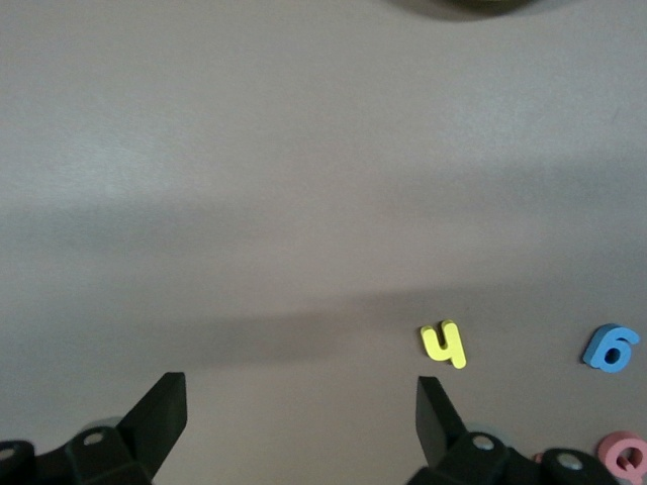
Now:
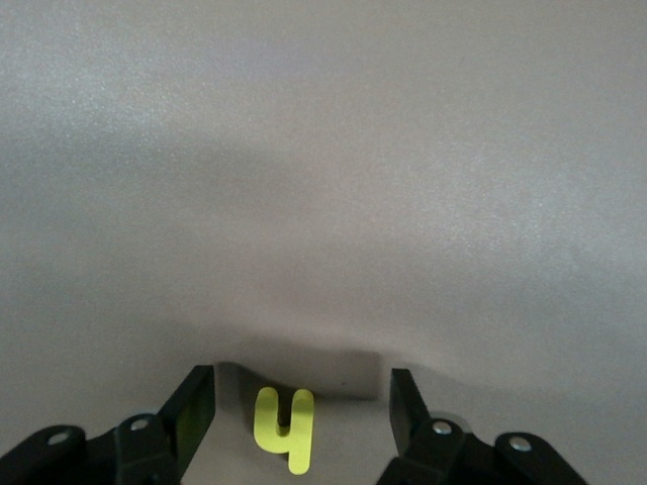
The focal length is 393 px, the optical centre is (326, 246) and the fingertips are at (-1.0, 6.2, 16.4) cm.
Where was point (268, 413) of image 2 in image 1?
[431, 339]
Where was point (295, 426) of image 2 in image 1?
[450, 341]
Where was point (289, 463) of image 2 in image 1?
[453, 363]
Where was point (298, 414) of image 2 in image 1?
[449, 334]
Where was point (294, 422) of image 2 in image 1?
[448, 339]
